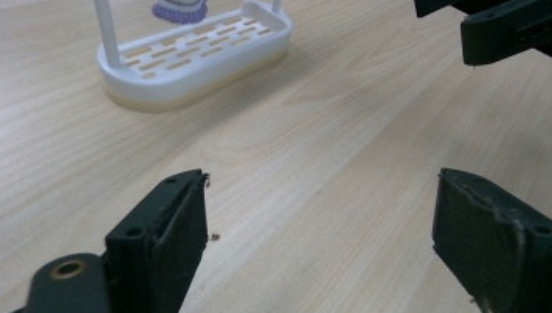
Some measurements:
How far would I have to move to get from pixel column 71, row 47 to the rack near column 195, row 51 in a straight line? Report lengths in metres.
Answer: 0.094 m.
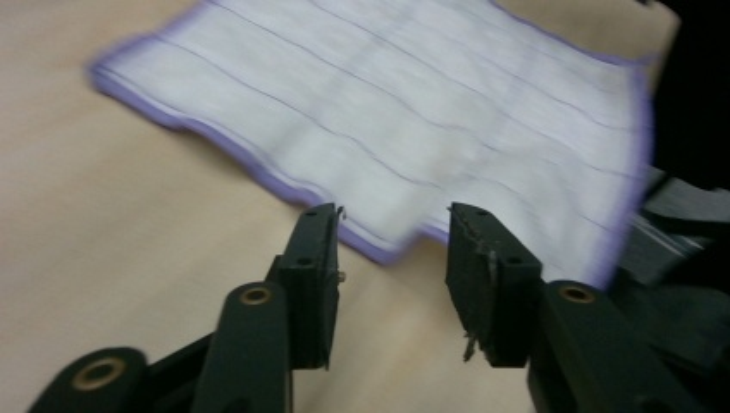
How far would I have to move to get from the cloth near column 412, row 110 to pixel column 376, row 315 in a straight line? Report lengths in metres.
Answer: 0.121 m.
